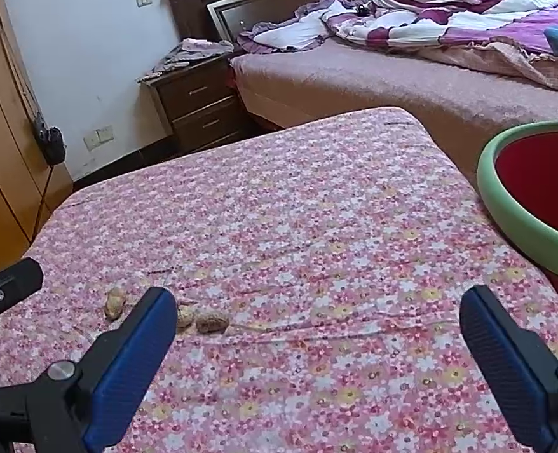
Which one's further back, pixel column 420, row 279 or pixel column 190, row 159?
pixel column 190, row 159
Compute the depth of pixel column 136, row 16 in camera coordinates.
187.5 cm from the camera.
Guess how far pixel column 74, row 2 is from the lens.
It's 167.7 cm away.
